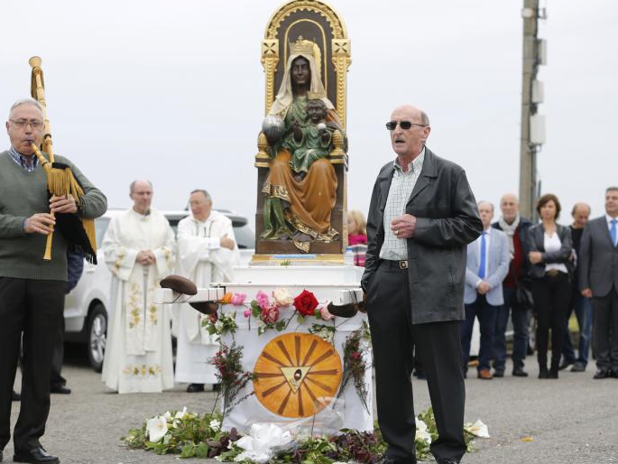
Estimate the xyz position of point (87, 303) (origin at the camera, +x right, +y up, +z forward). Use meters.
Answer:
(-2.80, -0.91, 14.38)

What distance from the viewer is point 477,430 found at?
837cm

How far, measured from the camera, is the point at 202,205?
12.5m

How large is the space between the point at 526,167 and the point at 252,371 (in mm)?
13183

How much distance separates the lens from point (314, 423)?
7.65m

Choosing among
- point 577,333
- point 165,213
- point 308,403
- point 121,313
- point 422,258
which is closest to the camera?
point 422,258

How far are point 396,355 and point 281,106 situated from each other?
2959 mm

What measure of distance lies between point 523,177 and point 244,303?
1308 centimetres

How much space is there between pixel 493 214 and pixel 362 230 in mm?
1633

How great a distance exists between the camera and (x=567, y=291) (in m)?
13.6

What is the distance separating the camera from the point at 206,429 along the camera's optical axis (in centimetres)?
788

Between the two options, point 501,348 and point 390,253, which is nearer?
point 390,253

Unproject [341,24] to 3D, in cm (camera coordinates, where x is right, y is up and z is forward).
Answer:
(26, 166, 916)

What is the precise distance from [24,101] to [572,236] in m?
9.45

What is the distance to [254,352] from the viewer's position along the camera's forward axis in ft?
25.7

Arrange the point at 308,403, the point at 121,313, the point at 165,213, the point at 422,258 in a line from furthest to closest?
the point at 165,213 → the point at 121,313 → the point at 308,403 → the point at 422,258

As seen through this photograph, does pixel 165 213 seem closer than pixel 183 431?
No

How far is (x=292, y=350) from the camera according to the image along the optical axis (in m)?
7.83

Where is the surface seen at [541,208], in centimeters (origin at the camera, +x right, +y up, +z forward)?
(282, 29, 1388)

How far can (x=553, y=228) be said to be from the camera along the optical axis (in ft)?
45.1

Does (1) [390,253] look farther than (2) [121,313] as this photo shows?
No

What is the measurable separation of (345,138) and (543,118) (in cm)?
1160

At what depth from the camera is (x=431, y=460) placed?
7405 millimetres
